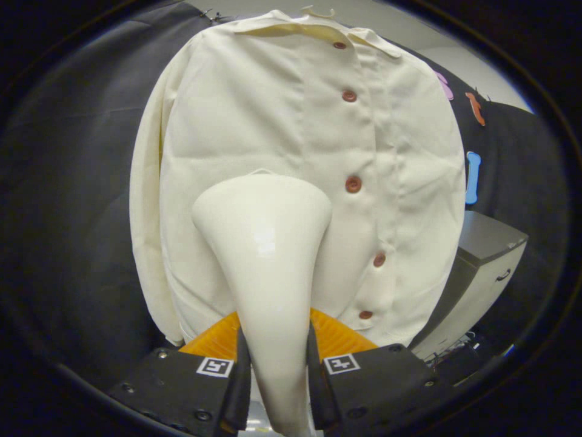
[request] whats closer to the camera the surface at (271, 338) or the hanging shirt seen at (275, 121)
[reply] the surface at (271, 338)
[request] Measured from the camera, is the surface at (444, 239) farther than the surface at (419, 335)? (yes/no)
[reply] No
[request] Distance of the surface at (405, 113) from the lens? Round it.
[reply] About 15 cm.
[request] Depth reading at the surface at (419, 135)? Round it.
[reply] 15 cm or so.
[request] I need to know if the surface at (342, 199) is closer than 8 cm to the camera. (yes/no)
[reply] No
